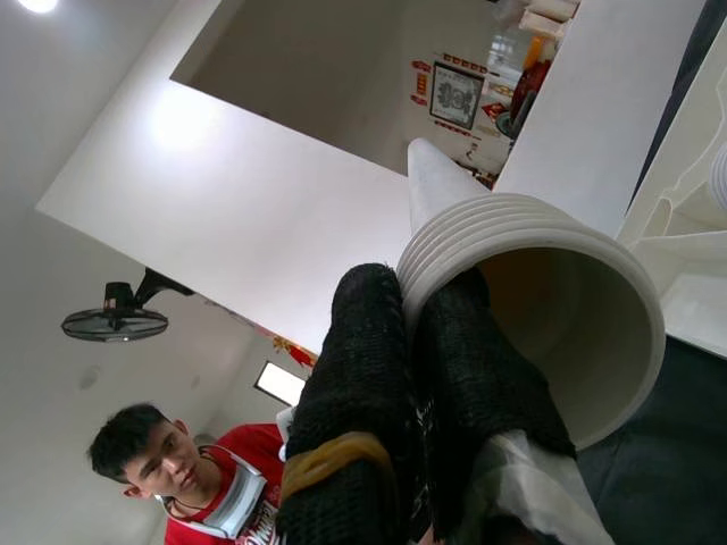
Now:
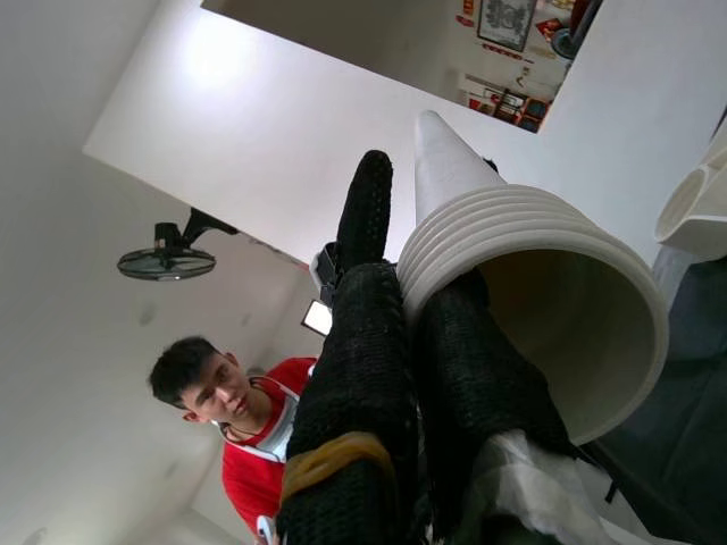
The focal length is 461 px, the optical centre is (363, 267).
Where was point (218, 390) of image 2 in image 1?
[165, 460]
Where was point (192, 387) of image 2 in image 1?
[137, 459]
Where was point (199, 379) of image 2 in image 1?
[145, 450]
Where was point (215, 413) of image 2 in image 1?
[160, 487]
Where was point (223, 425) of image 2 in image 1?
[167, 499]
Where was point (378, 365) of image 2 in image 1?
on the gripper
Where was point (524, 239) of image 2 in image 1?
on the gripper
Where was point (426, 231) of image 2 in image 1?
on the gripper
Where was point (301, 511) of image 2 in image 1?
on the gripper
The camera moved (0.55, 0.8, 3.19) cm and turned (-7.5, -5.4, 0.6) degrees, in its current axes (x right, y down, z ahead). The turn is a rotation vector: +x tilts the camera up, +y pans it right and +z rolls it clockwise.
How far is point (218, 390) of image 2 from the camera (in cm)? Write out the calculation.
Match in image 1: (165, 460)
Lens distortion: small
With the camera's turn undone = (165, 460) rotated by (7.5, 5.4, -0.6) degrees = (223, 389)
Disparity in x = 223 − 218 = 5 px, too small to triangulate
Depth by eye ≈ 104.0 cm
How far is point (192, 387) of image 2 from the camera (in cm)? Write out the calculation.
Match in image 1: (137, 459)
Lens distortion: small
With the camera's turn undone = (137, 459) rotated by (7.5, 5.4, -0.6) degrees = (199, 387)
Disparity in x = 199 − 192 = 7 px, too small to triangulate
Depth by eye ≈ 101.6 cm
